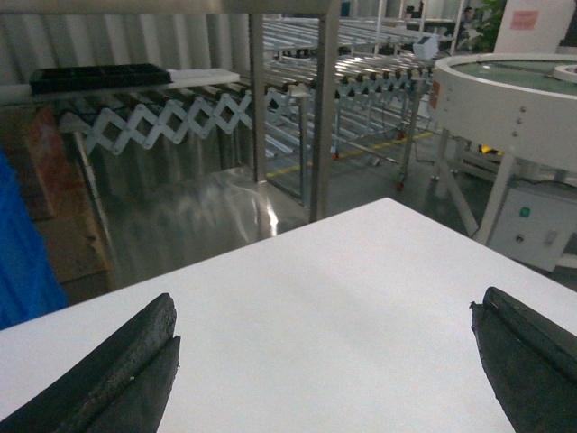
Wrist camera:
Operator: Camera-wise, the bare white counter located at (324, 298) or the spot at (152, 405), which is closer?
Robot: That's the spot at (152, 405).
Operator: Camera-wise, the spot at (232, 272) or the spot at (91, 372), which is closer?
Robot: That would be the spot at (91, 372).
Operator: How far away does the spot at (408, 79) sit from the point where this was shot?
Robot: About 2.257 meters from the camera.
Operator: Quick one: the spot at (165, 327) nearer the lens than the spot at (73, 279)? Answer yes or no.
Robot: yes
Operator: The spot at (491, 317) closer than 0.2 meters to the lens? Answer yes or no.
Robot: yes
Operator: How far is the spot at (152, 405) away from the bare white counter located at (324, 298)?
Robot: Estimated: 0.415 meters.
